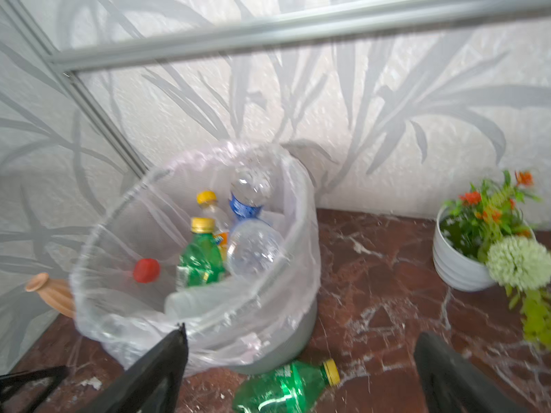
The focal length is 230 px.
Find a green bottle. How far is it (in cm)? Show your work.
Pixel: (284, 390)
Opposite edges: (237, 389), (336, 385)
Apparent size = √((336 - 237)² + (389 - 385)²) = 99 px
Physical size ≈ 14.7 cm
Distance from the camera = focal length · physical size / apparent size = 230 · 14.7 / 99 = 34.2 cm
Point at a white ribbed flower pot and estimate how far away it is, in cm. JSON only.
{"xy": [463, 273], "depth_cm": 37.1}
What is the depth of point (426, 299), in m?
0.428
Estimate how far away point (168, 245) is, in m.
0.365
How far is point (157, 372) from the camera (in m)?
0.075
